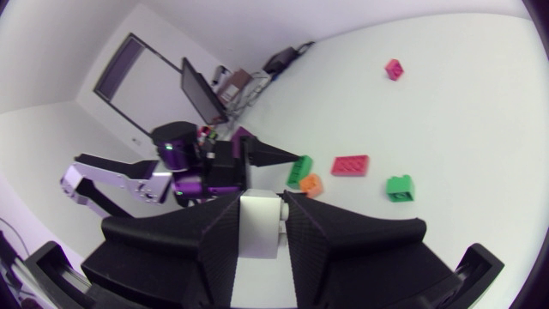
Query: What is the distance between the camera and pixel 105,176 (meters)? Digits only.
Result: 0.268
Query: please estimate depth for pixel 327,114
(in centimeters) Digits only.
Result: 43.1
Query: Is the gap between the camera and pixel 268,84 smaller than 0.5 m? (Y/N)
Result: N.
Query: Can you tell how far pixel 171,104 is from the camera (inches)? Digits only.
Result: 94.5
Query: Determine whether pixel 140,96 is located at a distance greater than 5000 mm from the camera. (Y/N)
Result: N.
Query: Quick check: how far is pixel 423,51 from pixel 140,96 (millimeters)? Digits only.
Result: 2898
